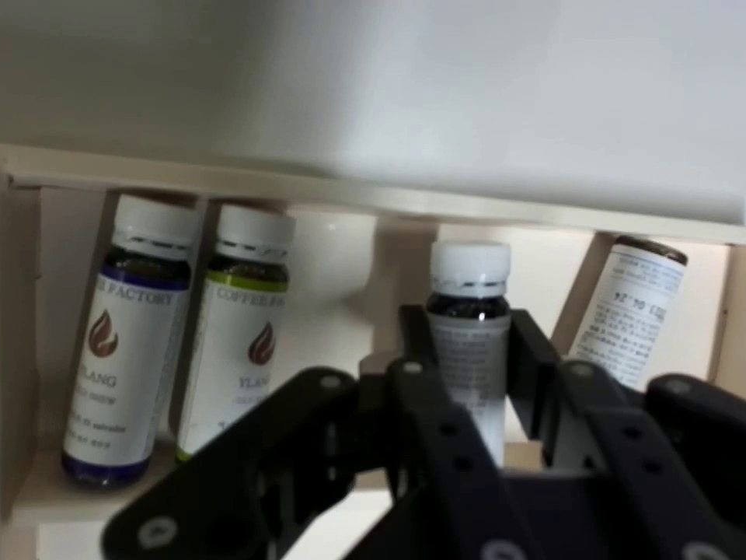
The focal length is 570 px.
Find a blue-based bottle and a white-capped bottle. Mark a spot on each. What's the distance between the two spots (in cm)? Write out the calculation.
Blue-based bottle: at (134, 331), depth ≈ 14.8 cm
White-capped bottle: at (248, 273), depth ≈ 15.3 cm
Gap across the image ≈ 3.2 cm
Depth gap = 15.3 − 14.8 = 0.5 cm
Straight-line distance = √(gap across the image² + depth gap²) = √(3.2² + 0.5²) = 3.2 cm
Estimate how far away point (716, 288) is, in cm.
22.0
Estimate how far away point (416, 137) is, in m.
0.184
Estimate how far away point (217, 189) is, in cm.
14.7
